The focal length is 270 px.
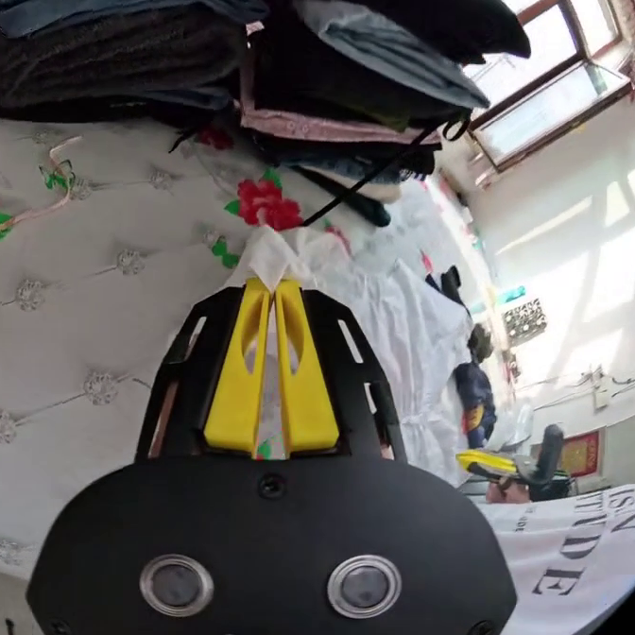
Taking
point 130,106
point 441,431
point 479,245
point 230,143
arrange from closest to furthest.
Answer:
point 130,106
point 230,143
point 441,431
point 479,245

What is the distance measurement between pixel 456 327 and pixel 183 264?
3.251ft

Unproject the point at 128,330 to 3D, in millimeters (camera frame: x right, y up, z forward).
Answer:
(-271, -26, 324)

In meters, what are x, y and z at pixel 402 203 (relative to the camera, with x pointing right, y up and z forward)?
(0.450, 0.568, 1.258)

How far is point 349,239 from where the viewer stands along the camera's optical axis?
2.576 ft

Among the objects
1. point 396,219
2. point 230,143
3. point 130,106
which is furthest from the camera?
point 396,219

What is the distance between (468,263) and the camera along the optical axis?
197.4 centimetres

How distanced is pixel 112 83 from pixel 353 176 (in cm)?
64.0

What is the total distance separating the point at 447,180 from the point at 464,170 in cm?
25.5

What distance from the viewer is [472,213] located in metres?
2.922

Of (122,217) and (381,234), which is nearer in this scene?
(122,217)

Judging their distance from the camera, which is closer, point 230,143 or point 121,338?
point 121,338

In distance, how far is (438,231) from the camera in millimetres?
1598

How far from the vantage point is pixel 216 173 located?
50.7 cm

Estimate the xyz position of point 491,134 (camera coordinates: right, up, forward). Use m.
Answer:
(2.119, 1.969, 2.245)

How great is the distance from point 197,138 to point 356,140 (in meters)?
0.380

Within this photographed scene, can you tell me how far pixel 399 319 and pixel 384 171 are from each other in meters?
0.447

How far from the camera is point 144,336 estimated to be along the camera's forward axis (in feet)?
1.110

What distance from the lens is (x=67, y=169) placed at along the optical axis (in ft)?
0.894

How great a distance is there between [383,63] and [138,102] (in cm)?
49.5

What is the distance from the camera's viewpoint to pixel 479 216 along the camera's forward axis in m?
2.864

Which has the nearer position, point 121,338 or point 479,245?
point 121,338

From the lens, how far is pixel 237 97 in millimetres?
425
